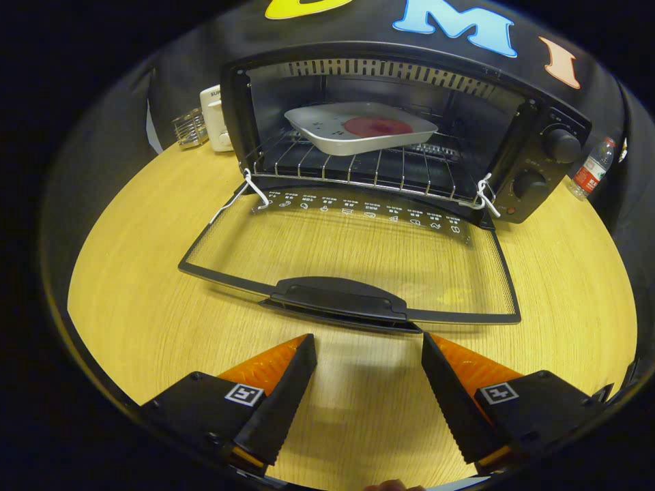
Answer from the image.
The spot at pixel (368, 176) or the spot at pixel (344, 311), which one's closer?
the spot at pixel (344, 311)

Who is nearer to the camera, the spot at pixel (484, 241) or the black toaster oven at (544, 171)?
the black toaster oven at (544, 171)

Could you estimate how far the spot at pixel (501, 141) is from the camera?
12.7 cm

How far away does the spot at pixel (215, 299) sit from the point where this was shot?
17.4 cm

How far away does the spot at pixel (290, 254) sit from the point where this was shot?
19.3 cm

